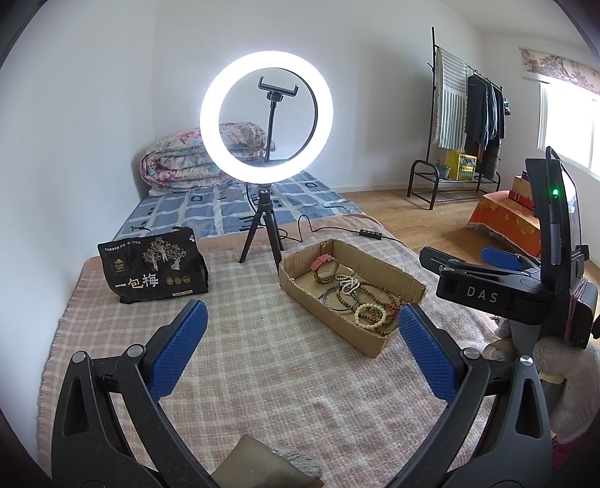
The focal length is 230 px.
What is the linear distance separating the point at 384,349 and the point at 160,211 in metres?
1.013

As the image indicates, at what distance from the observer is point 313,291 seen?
0.471m

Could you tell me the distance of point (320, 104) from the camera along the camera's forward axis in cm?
40.0

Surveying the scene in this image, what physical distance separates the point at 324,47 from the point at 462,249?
1.781m

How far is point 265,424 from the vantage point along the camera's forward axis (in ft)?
0.773

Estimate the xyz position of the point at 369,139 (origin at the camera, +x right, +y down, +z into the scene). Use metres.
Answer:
(0.617, -0.875, 1.882)

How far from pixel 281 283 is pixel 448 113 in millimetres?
2100

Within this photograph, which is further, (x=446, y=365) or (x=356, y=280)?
(x=356, y=280)

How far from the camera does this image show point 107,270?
366 mm

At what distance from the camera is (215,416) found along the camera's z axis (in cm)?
23.7

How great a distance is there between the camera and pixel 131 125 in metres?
0.865

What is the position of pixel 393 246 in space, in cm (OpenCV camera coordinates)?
(27.1, 3.0, 63.8)

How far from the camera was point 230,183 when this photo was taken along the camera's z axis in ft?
4.026

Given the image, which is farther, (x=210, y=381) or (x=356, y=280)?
(x=356, y=280)

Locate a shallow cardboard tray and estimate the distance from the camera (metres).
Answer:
[409,280], 0.422 metres

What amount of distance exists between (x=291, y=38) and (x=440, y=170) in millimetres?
1697

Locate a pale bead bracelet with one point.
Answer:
(369, 314)

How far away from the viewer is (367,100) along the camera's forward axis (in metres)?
1.689

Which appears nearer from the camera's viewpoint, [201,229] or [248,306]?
[248,306]
